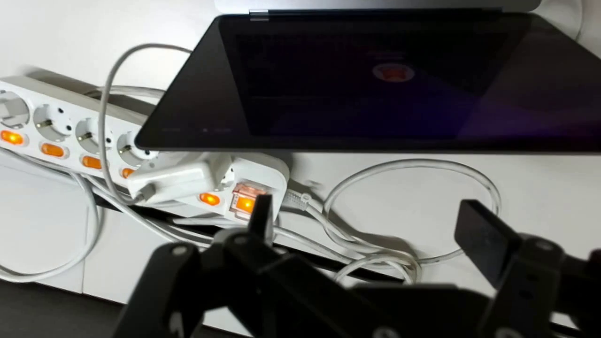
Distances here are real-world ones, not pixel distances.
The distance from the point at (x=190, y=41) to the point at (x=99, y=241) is 29.2 centimeters.
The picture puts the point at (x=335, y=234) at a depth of 41.5 centimeters.
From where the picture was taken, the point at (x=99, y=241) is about 45.4 centimeters away.
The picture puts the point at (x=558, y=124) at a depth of 18.9 centimeters.
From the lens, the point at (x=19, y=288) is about 48.4 centimeters away.
